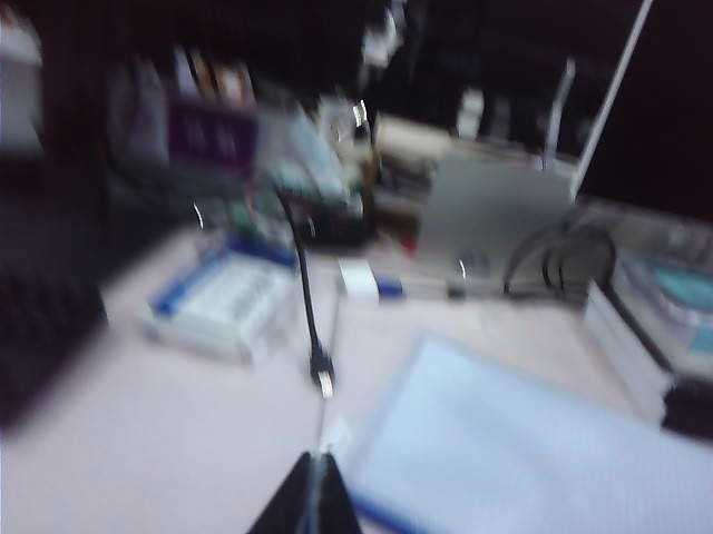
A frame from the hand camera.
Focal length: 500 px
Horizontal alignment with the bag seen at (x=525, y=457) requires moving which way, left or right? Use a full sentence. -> Relative to the end effector, the bag seen at (x=525, y=457) falls on the right.
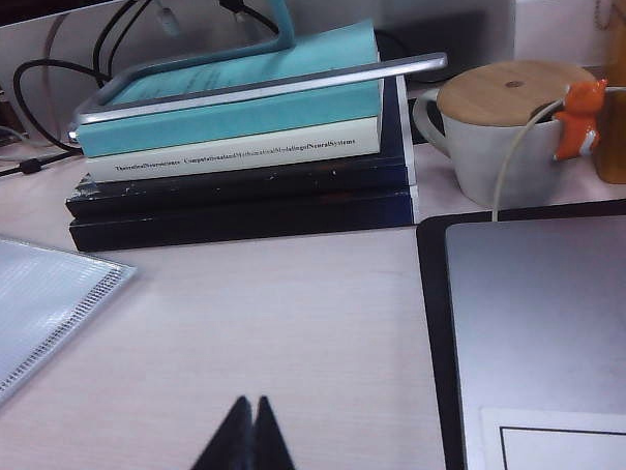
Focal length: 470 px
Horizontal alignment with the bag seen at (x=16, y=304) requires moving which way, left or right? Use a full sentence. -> Relative to the end effector, the bag seen at (x=16, y=304) falls on the left.
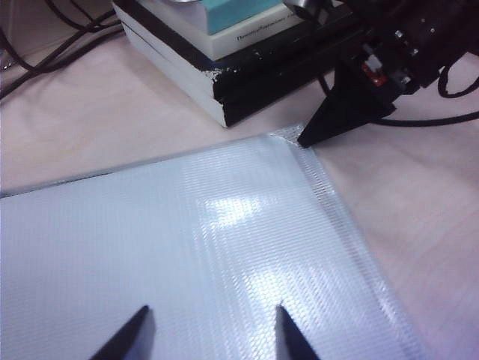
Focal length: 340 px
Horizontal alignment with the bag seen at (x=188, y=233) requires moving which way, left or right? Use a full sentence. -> Relative to the end effector, the bag seen at (x=188, y=233) falls on the left.
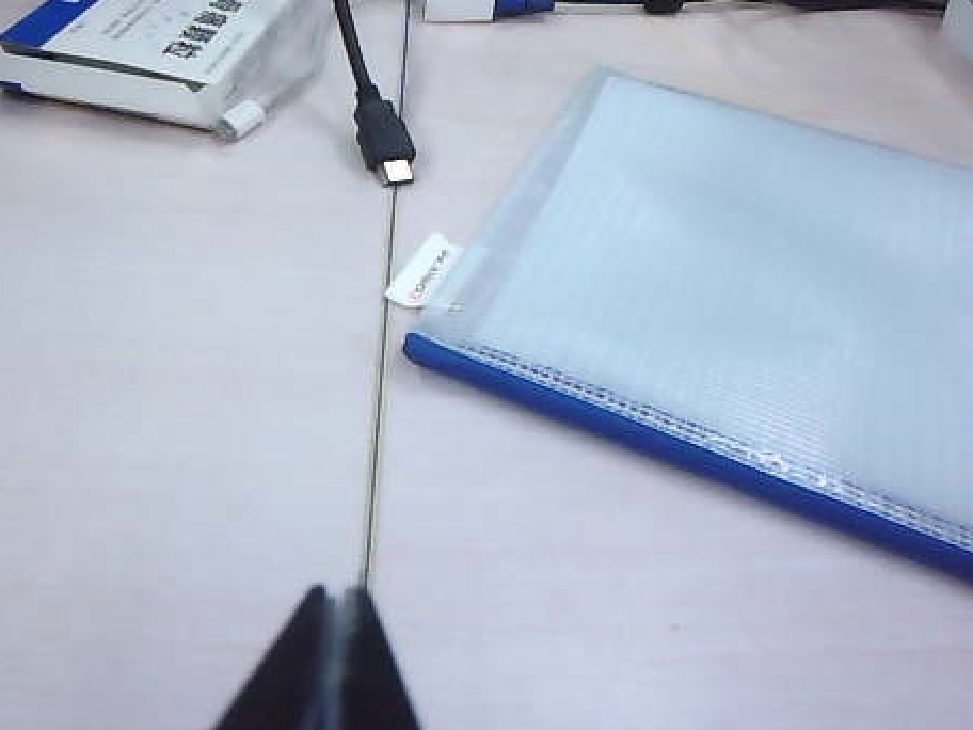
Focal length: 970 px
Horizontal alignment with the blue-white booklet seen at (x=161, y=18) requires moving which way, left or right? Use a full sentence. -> Relative to the end effector, the blue-white booklet seen at (x=161, y=18) falls on the left.
